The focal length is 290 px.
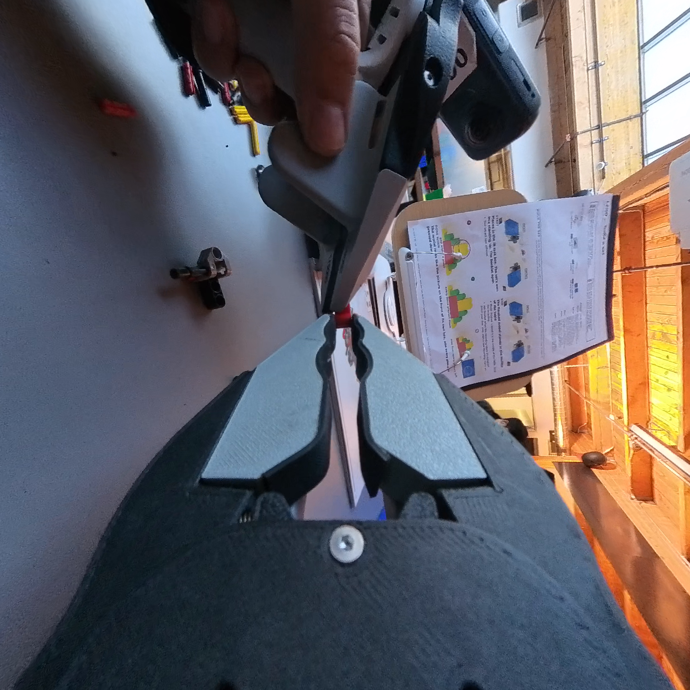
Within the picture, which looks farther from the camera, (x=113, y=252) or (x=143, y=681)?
(x=113, y=252)

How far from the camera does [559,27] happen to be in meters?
4.989

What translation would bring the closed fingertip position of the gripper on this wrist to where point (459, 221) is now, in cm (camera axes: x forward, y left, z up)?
(29.7, -17.9, 17.7)

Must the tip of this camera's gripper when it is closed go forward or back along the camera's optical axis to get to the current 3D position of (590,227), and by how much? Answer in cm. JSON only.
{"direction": "forward", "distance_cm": 37.8}

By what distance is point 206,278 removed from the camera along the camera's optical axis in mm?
152

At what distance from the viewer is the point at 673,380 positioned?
3.912 m

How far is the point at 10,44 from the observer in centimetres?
9.7

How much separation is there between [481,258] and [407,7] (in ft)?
1.294

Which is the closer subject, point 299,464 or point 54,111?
point 299,464

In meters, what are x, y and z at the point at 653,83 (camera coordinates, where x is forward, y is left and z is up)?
(4.614, -4.912, 4.167)

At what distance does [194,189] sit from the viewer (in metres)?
0.163

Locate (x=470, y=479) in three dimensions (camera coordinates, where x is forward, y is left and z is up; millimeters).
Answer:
(64, -28, -30)

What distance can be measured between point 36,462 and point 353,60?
0.578 feet

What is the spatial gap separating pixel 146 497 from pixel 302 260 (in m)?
0.243

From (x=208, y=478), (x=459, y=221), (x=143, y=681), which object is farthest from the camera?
(x=459, y=221)

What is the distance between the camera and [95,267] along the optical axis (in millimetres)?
114

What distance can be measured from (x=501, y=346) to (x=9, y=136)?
0.563 meters

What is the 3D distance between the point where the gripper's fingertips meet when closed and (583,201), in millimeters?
602

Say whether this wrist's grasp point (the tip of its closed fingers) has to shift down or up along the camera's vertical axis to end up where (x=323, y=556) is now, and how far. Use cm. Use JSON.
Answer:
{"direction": "down", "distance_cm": 4.9}

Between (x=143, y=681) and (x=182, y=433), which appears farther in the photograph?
(x=182, y=433)

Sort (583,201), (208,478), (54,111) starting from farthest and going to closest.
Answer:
(583,201) → (54,111) → (208,478)

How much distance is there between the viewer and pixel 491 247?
0.467m

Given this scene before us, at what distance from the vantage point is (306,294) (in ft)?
0.903

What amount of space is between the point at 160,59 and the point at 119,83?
4.0cm

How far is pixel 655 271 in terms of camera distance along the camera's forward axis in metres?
4.034

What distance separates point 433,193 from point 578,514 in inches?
234.67

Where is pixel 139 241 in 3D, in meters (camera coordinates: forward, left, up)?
(0.131, 0.093, 0.047)
